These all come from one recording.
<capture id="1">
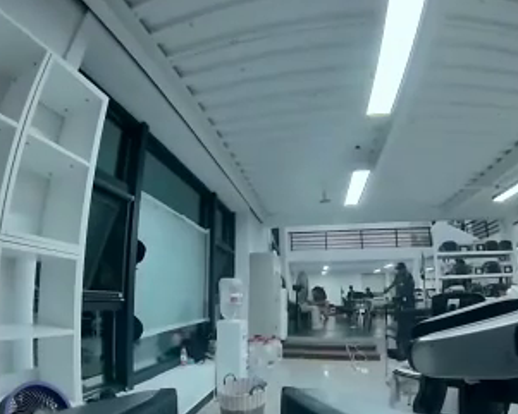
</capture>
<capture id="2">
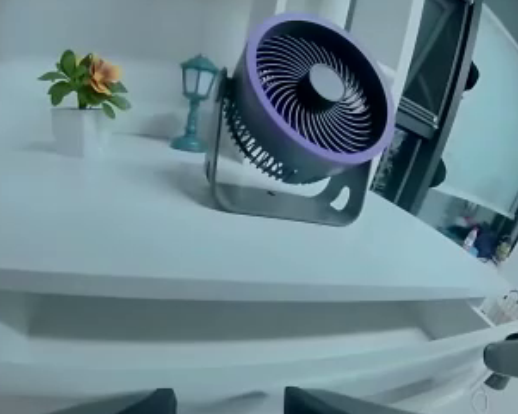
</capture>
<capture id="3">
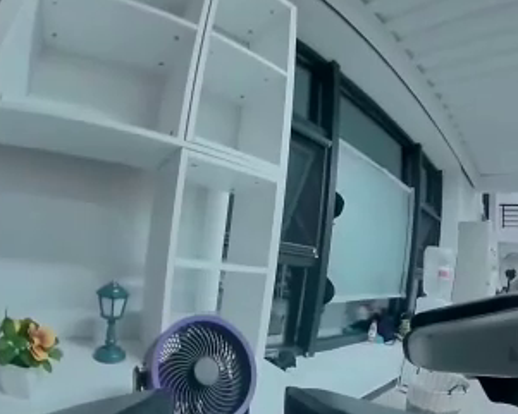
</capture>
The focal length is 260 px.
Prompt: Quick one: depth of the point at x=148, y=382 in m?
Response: 0.25m.

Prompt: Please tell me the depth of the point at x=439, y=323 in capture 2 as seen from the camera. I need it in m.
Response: 0.33m.

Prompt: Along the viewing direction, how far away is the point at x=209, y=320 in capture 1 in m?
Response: 3.08m.

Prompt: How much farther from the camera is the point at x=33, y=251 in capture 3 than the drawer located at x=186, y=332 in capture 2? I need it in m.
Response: 0.32m.

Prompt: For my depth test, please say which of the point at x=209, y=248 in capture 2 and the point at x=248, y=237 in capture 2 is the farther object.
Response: The point at x=248, y=237 in capture 2.

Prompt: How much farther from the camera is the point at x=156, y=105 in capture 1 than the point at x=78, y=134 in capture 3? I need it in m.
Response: 1.53m.

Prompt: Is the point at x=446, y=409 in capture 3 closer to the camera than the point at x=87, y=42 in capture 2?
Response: No.

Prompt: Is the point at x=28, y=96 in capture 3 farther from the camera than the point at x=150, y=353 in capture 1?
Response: No.

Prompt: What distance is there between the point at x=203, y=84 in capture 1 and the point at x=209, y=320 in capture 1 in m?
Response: 2.69m.

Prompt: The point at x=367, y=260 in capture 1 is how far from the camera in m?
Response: 5.05m.

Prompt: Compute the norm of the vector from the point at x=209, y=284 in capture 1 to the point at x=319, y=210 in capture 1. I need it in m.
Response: 2.65m.

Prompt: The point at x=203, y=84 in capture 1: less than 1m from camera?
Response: No.

